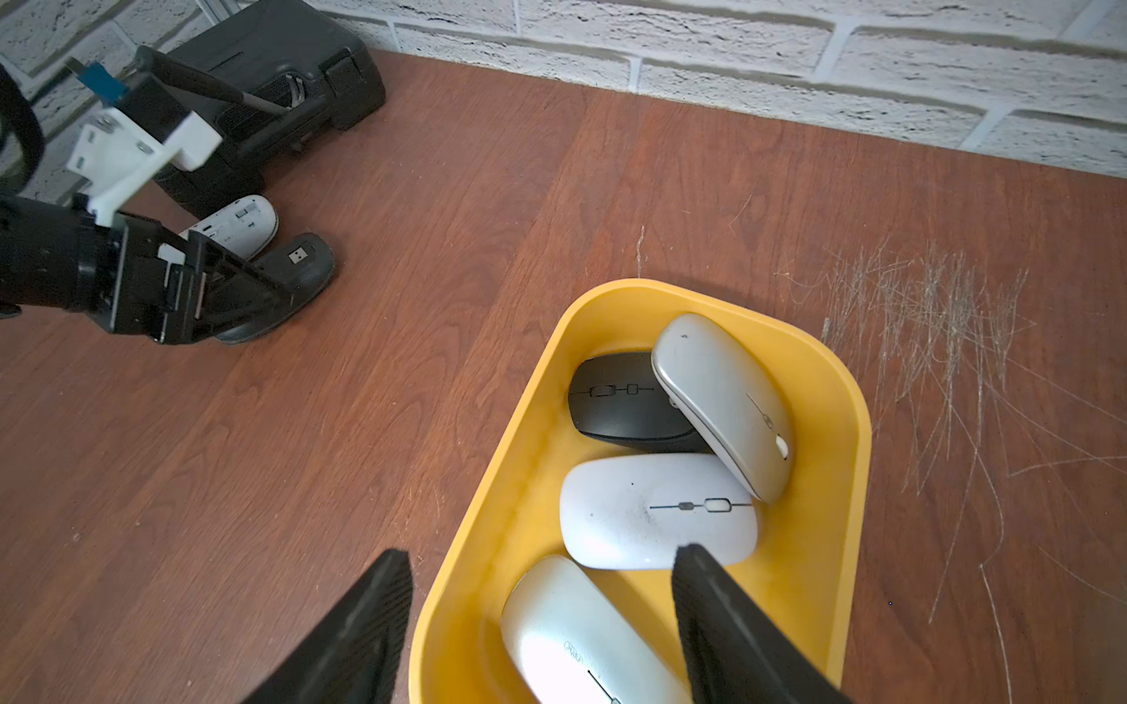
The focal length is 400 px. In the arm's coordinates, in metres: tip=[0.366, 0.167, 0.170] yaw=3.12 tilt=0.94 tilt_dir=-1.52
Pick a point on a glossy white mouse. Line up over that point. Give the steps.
Glossy white mouse: at (567, 634)
Where the gripper would land: (570, 565)
Error right in the image: about -0.002 m
Error up in the image: about -0.029 m
Image right, in the arm's axes = (cos(yaw), sin(yaw)) = (cos(3.12), sin(3.12)) = (-1.000, 0.022)
Image up, in the arm's axes = (-sin(yaw), cos(yaw)) = (-0.022, -1.000)
Move = error right * image right + error up * image up = -0.002 * (-1.000, 0.022) + (-0.029) * (-0.022, -1.000) = (0.003, 0.029) m
Target = tip + move = (0.366, 0.167) + (0.003, 0.029) = (0.369, 0.196) m
Length of the move = sqrt(0.003^2 + 0.029^2) = 0.029 m
Lined up before the move (within 0.02 m)? 0.029 >= 0.02, so no
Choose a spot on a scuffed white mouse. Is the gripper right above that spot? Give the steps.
Scuffed white mouse: at (652, 512)
Where the gripper would land: (570, 565)
Error right in the image: about 0.046 m
Error up in the image: about 0.025 m
Image right, in the arm's axes = (cos(yaw), sin(yaw)) = (cos(3.12), sin(3.12)) = (-1.000, 0.022)
Image up, in the arm's axes = (-sin(yaw), cos(yaw)) = (-0.022, -1.000)
Move = error right * image right + error up * image up = 0.046 * (-1.000, 0.022) + 0.025 * (-0.022, -1.000) = (-0.047, -0.024) m
Target = tip + move = (0.366, 0.167) + (-0.047, -0.024) = (0.319, 0.143) m
Length of the move = sqrt((-0.047)^2 + (-0.024)^2) = 0.053 m
Lined up (within 0.02 m)? 0.053 >= 0.02, so no
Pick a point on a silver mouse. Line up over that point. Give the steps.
Silver mouse: at (719, 402)
Where the gripper would land: (570, 565)
Error right in the image: about 0.083 m
Error up in the image: about 0.073 m
Image right, in the arm's axes = (cos(yaw), sin(yaw)) = (cos(3.12), sin(3.12)) = (-1.000, 0.022)
Image up, in the arm's axes = (-sin(yaw), cos(yaw)) = (-0.022, -1.000)
Move = error right * image right + error up * image up = 0.083 * (-1.000, 0.022) + 0.073 * (-0.022, -1.000) = (-0.085, -0.071) m
Target = tip + move = (0.366, 0.167) + (-0.085, -0.071) = (0.281, 0.096) m
Length of the move = sqrt((-0.085)^2 + (-0.071)^2) = 0.111 m
Lined up before the move (within 0.02 m)? 0.111 >= 0.02, so no
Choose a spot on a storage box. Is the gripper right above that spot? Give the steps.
Storage box: at (854, 427)
Where the gripper would land: (570, 565)
Error right in the image: about 0.142 m
Error up in the image: about 0.057 m
Image right, in the arm's axes = (cos(yaw), sin(yaw)) = (cos(3.12), sin(3.12)) = (-1.000, 0.022)
Image up, in the arm's axes = (-sin(yaw), cos(yaw)) = (-0.022, -1.000)
Move = error right * image right + error up * image up = 0.142 * (-1.000, 0.022) + 0.057 * (-0.022, -1.000) = (-0.143, -0.054) m
Target = tip + move = (0.366, 0.167) + (-0.143, -0.054) = (0.223, 0.113) m
Length of the move = sqrt((-0.143)^2 + (-0.054)^2) = 0.153 m
Lined up (within 0.02 m)? 0.153 >= 0.02, so no
